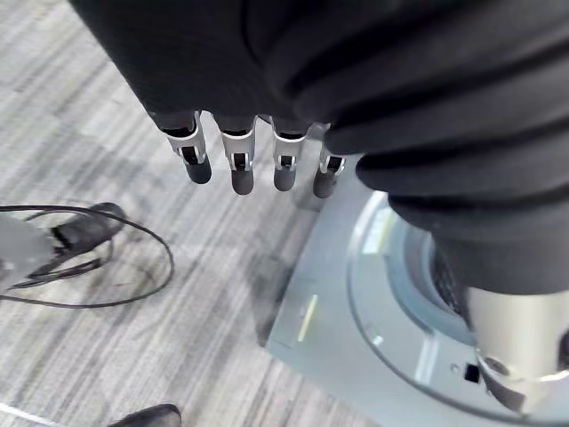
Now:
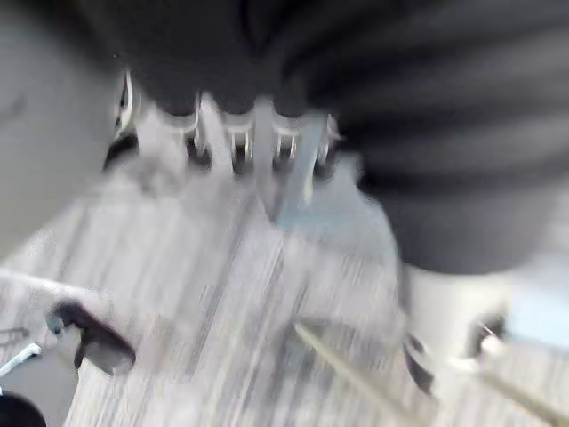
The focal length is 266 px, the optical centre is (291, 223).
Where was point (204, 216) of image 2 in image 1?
[196, 325]
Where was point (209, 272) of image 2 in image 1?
[191, 389]
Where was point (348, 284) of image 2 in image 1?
[336, 400]
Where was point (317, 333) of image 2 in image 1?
out of view
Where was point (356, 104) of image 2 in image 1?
on the gripper
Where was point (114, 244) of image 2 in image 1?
[92, 355]
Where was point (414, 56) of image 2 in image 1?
on the gripper
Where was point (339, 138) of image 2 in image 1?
on the gripper
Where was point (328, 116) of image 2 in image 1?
on the gripper
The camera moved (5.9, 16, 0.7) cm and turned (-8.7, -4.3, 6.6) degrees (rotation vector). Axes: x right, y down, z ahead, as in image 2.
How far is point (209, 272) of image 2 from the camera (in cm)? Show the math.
In image 1: (191, 389)
Lens distortion: small
Corrected for the turn = (191, 389) rotated by (8.7, 4.3, -6.6) degrees = (235, 343)
Shift in y = 343 - 272 = 71 px
Pixels from centre = 343 - 223 = 120 px
Depth = (focal length * move down - pixels from centre * move ahead) / shift = (266 * 16 - 120 * 0.7) / 71 = (4256 - 84) / 71 = 4172 / 71 = 58.8 cm
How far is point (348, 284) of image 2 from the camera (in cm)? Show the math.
In image 1: (336, 400)
Lens distortion: small
Corrected for the turn = (336, 400) rotated by (8.7, 4.3, -6.6) degrees = (369, 342)
Shift in y = 342 - 284 = 58 px
Pixels from centre = 342 - 223 = 119 px
Depth = (focal length * move down - pixels from centre * move ahead) / shift = (266 * 16 - 119 * 0.7) / 58 = (4256 - 83.3) / 58 = 4172.7 / 58 = 71.9 cm
